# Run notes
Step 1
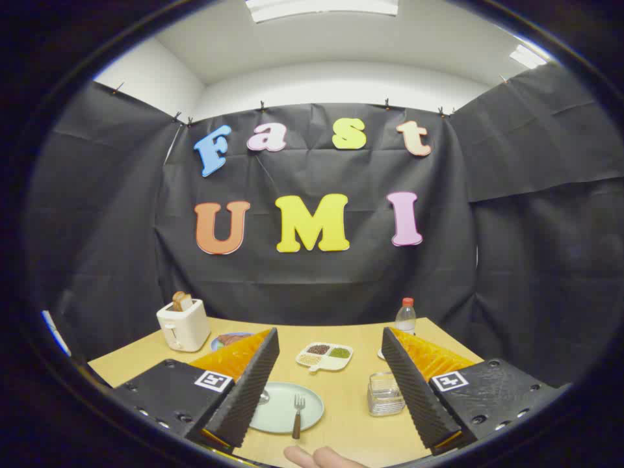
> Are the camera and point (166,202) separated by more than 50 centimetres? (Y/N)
Y
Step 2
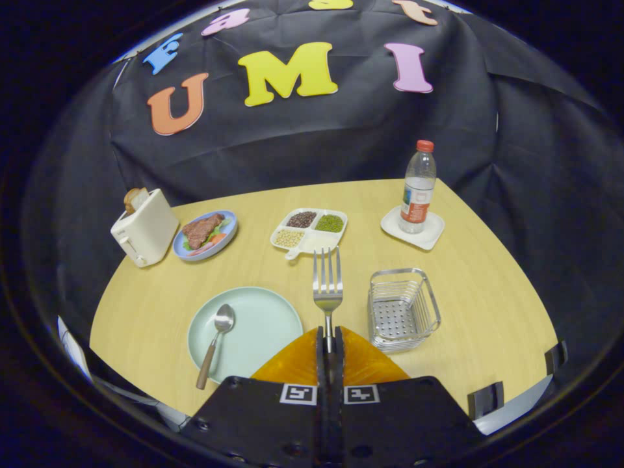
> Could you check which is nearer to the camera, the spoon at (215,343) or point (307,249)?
spoon at (215,343)
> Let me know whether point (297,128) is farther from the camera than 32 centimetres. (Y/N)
Y
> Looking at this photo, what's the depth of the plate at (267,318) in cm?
30.7
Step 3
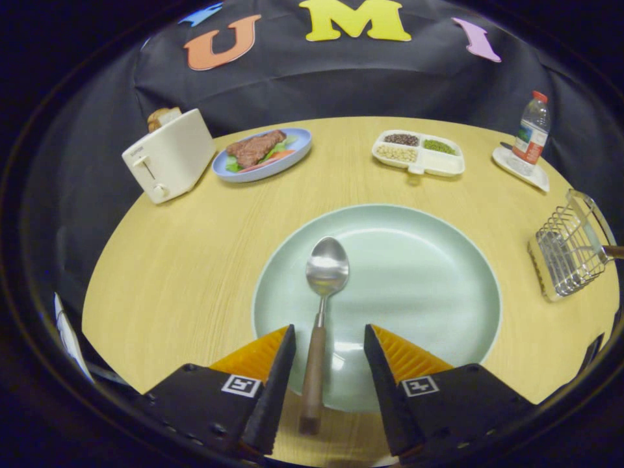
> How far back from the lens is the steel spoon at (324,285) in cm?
16.5
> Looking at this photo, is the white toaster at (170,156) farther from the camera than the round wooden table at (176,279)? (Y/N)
Y
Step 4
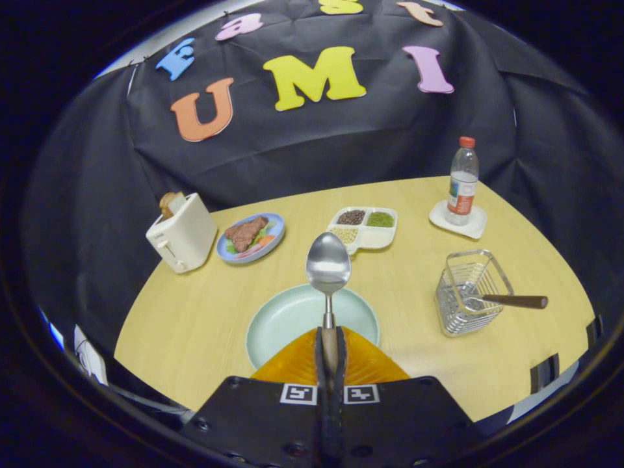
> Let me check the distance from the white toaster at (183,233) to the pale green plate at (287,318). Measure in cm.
34.9
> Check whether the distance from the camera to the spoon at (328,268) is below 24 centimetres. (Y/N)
Y
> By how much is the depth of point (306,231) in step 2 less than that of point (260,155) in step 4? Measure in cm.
30.2
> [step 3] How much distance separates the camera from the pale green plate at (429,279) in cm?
15.5
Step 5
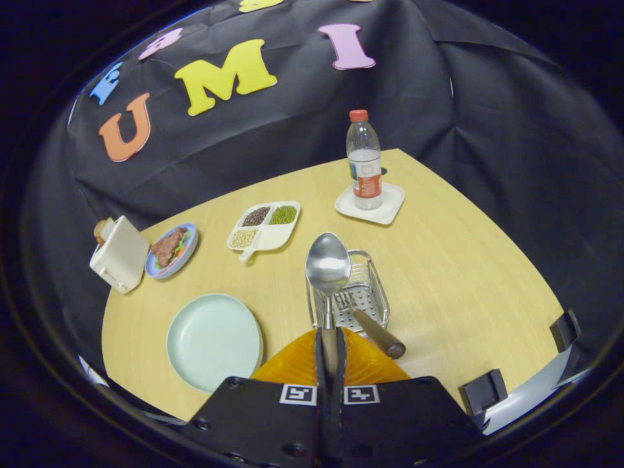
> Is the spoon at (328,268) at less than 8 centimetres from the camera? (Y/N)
N
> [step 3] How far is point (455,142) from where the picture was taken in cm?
33.7
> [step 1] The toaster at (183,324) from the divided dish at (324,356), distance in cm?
44.7
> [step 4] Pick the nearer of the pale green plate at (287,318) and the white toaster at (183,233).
pale green plate
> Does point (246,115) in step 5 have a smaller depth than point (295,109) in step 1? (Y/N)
Y
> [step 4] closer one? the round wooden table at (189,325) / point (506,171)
round wooden table at (189,325)
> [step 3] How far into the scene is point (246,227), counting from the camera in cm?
24.8
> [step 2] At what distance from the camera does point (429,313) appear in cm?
21.2
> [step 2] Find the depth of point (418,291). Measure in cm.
24.9
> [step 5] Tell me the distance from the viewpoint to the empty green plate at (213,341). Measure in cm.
26.5
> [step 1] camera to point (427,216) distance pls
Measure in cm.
96.3
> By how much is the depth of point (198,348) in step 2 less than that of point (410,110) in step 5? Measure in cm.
35.8
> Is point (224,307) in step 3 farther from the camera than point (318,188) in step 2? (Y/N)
N
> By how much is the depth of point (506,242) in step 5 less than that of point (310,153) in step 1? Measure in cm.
82.1
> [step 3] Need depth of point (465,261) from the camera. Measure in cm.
14.8
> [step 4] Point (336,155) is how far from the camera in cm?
75.7
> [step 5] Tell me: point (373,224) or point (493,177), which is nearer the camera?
point (373,224)
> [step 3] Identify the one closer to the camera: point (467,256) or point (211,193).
point (467,256)
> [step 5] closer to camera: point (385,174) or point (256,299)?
point (256,299)
